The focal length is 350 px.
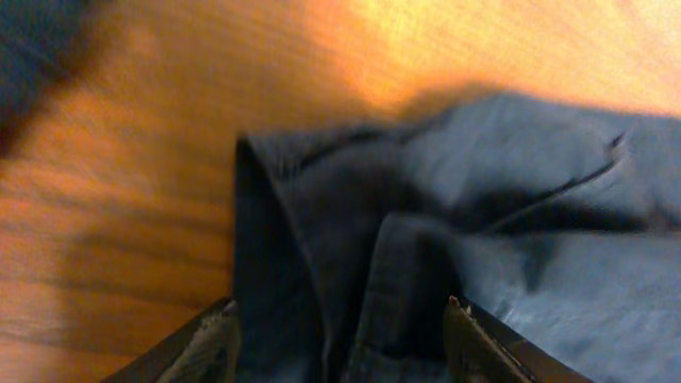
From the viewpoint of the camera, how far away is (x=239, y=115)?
11.0cm

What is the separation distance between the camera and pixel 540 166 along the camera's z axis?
17.0 centimetres

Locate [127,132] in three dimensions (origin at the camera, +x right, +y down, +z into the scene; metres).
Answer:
(-0.060, -0.017, 0.096)

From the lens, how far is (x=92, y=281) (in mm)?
88

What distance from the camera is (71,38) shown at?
0.305ft

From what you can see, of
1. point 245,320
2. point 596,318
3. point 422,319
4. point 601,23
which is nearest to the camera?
point 245,320

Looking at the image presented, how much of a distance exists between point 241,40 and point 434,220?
0.316 ft

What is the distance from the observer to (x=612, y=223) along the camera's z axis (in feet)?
0.625

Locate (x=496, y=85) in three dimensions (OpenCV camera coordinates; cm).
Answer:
(7.3, -5.1, 16.4)

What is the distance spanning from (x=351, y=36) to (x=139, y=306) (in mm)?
115

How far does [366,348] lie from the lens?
117 millimetres

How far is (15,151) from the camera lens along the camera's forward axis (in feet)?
0.278

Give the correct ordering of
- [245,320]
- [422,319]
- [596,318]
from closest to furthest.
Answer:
[245,320] → [422,319] → [596,318]

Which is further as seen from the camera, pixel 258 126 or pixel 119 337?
pixel 258 126

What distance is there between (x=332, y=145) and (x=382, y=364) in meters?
0.078

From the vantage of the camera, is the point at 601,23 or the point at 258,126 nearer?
the point at 258,126

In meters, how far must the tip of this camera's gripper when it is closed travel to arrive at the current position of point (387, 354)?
0.037

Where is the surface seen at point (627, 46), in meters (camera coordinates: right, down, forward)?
(0.185, -0.095, 0.222)

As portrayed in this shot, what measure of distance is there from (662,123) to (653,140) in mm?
18

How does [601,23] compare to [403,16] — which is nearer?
[403,16]

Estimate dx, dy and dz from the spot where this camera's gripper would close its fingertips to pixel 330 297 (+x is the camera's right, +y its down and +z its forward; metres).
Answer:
(-0.003, 0.001, 0.019)

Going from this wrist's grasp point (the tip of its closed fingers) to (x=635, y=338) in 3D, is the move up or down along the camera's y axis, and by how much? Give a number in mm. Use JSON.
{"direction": "down", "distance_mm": 44}

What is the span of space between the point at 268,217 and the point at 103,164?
0.154 ft

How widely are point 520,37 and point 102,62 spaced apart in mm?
184

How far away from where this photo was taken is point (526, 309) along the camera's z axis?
0.500 ft

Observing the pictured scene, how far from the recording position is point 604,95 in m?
0.203

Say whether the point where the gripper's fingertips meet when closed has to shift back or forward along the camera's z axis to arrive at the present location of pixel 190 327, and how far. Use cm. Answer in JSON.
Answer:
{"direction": "back", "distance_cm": 2.3}
